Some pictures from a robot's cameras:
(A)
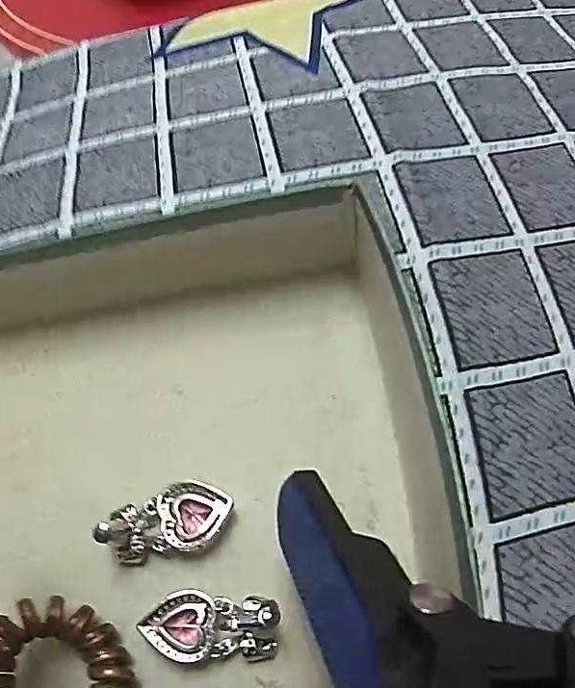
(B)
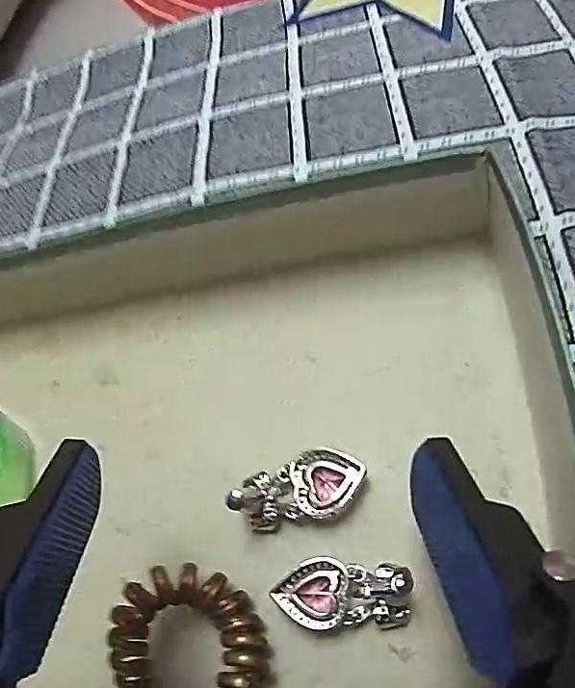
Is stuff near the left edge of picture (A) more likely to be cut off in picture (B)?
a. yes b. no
b. no
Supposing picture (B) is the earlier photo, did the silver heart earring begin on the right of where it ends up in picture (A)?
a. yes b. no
a. yes
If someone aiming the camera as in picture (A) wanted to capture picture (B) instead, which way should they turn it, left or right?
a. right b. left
b. left
